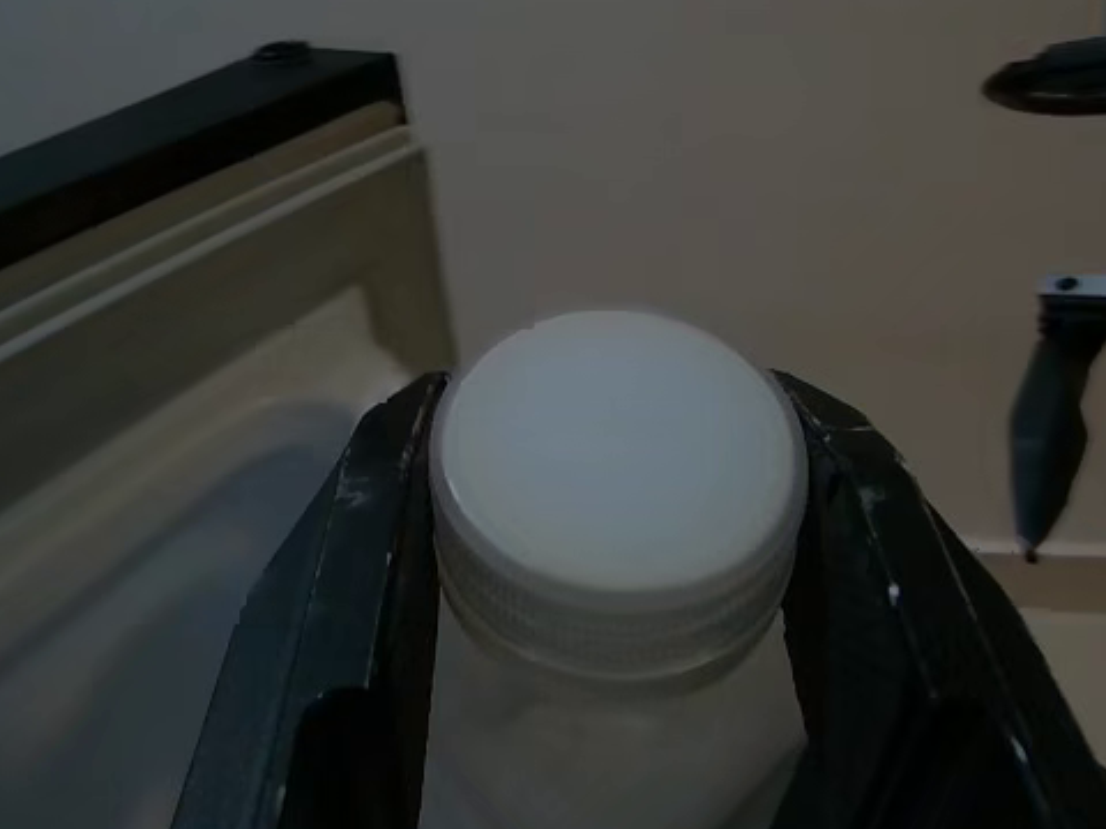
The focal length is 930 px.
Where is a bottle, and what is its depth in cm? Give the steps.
Pixel: (618, 464)
Edges: (441, 577), (786, 580)
Apparent size = √((786 − 441)² + (580 − 577)²) = 345 px
Actual size ≈ 3.1 cm
Depth = focal length × actual size ÷ apparent size = 930 × 3.1 ÷ 345 = 8.4 cm
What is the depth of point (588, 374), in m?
0.093
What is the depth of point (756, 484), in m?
0.082
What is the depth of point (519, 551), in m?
0.077
